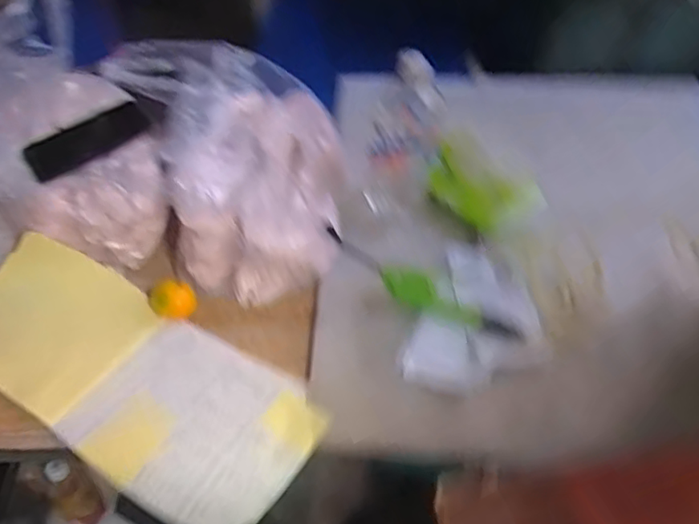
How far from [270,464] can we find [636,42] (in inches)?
59.67

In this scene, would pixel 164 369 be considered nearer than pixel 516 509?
No

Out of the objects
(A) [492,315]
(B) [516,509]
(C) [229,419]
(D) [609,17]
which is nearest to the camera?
(B) [516,509]

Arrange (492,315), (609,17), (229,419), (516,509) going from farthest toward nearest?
(609,17), (492,315), (229,419), (516,509)

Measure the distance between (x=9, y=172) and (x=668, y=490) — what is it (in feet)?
2.47

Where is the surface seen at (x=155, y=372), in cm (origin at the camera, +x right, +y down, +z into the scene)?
(-23.1, 13.2, 71.2)

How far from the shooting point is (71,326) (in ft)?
2.40

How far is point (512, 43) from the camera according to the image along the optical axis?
180.5 centimetres

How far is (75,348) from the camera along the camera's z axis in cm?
71.6

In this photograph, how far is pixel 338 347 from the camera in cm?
73.6

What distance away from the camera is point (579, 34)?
67.46 inches

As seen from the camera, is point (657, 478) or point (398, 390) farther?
point (398, 390)

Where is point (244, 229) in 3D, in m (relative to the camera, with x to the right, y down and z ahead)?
(-0.130, -0.039, 0.757)

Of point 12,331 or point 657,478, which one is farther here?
point 12,331

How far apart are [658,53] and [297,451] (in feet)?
4.93

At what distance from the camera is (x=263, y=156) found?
0.79 m

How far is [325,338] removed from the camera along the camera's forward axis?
29.37 inches

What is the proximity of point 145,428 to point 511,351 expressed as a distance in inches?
16.38

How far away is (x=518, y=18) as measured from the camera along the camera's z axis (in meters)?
1.75

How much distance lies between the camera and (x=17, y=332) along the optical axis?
722mm

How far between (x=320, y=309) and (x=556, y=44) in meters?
1.31

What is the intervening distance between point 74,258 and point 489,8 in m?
1.42

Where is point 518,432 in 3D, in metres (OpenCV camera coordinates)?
(0.182, 0.187, 0.683)
